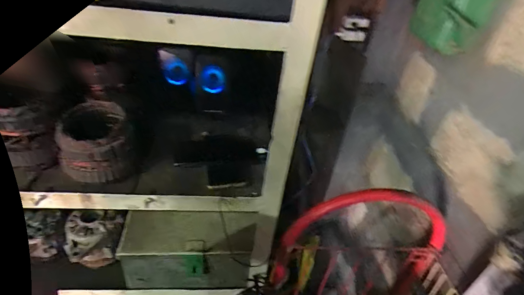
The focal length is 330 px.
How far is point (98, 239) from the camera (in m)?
0.73
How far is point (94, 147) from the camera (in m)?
0.55
